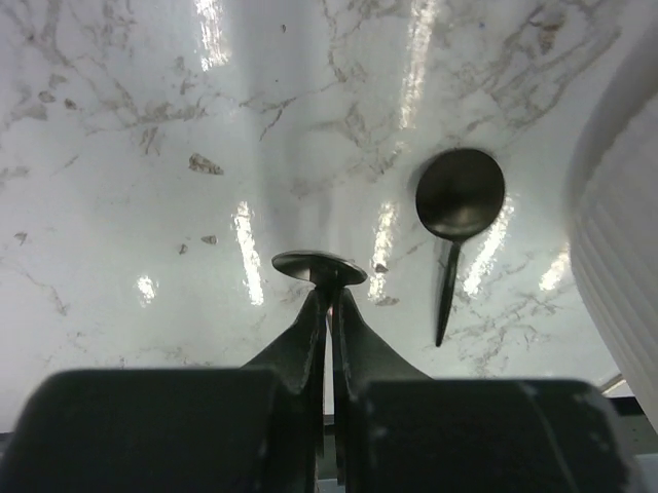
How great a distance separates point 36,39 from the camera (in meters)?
0.10

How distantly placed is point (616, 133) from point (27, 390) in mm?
308

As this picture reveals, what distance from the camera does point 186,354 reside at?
21.1cm

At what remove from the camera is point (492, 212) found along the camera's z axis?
13.8 cm

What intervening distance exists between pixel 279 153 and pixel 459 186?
6.0 centimetres

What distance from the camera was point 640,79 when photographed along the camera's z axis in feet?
0.38

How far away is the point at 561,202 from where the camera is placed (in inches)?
5.92

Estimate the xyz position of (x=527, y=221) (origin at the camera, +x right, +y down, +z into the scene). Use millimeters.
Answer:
(75, -10, 156)

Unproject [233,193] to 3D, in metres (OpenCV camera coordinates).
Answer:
(-0.034, -0.018, 0.135)

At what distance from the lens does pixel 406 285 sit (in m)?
0.18

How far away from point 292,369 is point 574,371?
260 mm

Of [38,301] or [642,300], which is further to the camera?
[38,301]

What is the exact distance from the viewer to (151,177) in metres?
0.13

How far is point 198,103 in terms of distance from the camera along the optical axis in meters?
0.11

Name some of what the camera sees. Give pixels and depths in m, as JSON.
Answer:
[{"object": "slim dark spoon", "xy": [318, 269], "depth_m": 0.135}]

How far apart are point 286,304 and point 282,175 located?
73 millimetres

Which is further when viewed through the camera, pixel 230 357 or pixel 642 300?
pixel 230 357

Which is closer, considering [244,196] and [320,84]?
[320,84]
